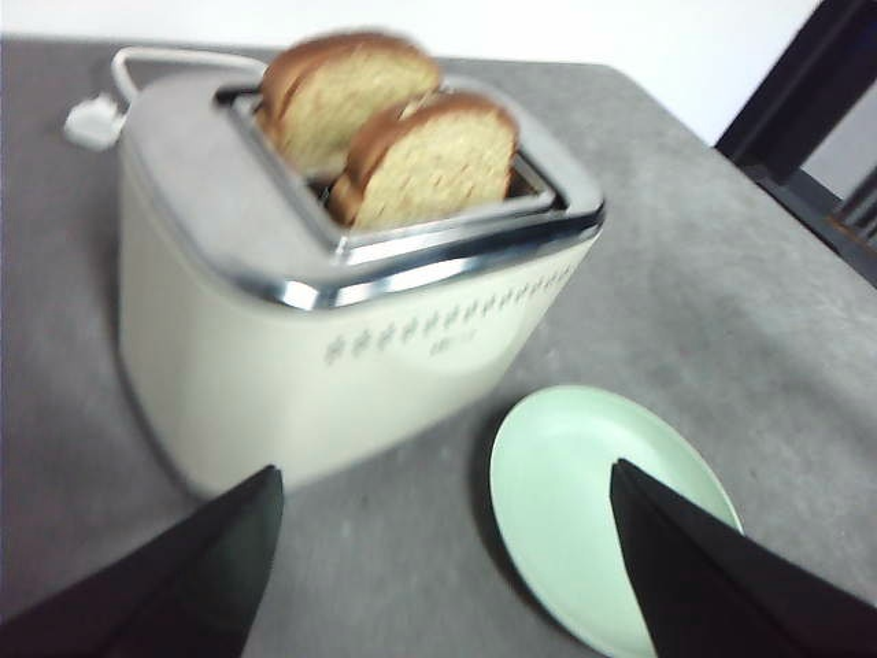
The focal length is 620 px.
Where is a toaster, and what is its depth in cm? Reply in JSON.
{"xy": [293, 342], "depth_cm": 25.8}
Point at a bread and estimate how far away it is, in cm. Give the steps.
Position in the image: (324, 85)
Opposite edges: (274, 143), (398, 37)
Apparent size = √((398 − 274)² + (143 − 37)²) = 163 px
Actual size ≈ 8.4 cm
Depth = focal length × actual size / apparent size = 620 × 8.4 / 163 = 32.0 cm
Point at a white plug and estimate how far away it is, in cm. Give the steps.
Position in the image: (92, 126)
Opposite edges: (85, 146), (105, 93)
Apparent size = √((105 − 85)² + (146 − 93)²) = 57 px
Actual size ≈ 4.8 cm
Depth = focal length × actual size / apparent size = 620 × 4.8 / 57 = 52.2 cm
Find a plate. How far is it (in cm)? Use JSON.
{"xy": [558, 444], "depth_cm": 48.8}
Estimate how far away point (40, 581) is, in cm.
30.7
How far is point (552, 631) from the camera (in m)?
0.39
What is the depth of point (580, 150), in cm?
86.7
